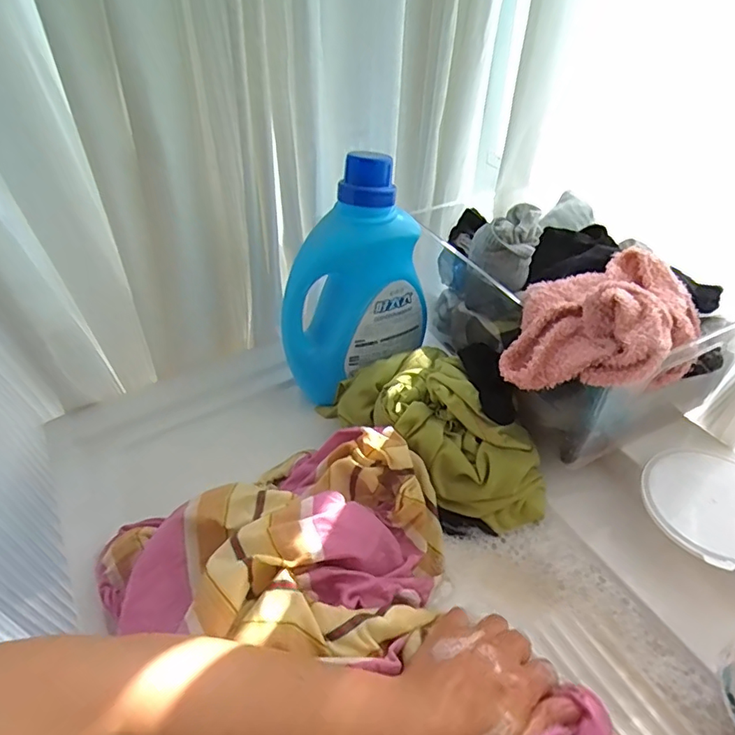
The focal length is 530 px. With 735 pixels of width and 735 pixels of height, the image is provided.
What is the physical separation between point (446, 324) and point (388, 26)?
331mm

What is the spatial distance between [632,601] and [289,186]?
1.858ft

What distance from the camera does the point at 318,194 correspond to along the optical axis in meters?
0.631

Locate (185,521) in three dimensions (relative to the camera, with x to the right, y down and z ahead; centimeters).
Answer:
(-15.6, 13.2, 45.5)

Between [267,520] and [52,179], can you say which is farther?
[52,179]

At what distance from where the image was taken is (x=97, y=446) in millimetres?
647

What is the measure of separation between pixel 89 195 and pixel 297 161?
304mm

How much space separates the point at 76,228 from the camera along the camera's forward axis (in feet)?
2.447

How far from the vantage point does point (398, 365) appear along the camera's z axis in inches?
23.80

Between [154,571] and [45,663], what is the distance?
0.609ft

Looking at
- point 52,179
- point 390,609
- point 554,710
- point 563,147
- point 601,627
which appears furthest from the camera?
point 563,147

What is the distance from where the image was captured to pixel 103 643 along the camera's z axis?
27.9 cm

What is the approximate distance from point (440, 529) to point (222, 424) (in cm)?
32.2

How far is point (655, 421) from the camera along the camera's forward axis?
55.8 cm

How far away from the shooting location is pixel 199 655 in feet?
0.980

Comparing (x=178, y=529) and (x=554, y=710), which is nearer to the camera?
(x=554, y=710)

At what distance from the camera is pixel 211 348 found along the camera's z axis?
2.448 feet

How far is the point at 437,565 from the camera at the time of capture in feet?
1.696

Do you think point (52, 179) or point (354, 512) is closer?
point (354, 512)

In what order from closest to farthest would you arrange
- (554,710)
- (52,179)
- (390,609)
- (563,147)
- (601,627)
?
(554,710) < (390,609) < (601,627) < (52,179) < (563,147)

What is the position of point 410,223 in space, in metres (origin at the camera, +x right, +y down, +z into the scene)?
(0.046, -0.155, 0.572)

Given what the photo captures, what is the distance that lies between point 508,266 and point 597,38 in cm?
27.5

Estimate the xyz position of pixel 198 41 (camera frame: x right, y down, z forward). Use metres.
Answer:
(-0.168, -0.325, 0.531)
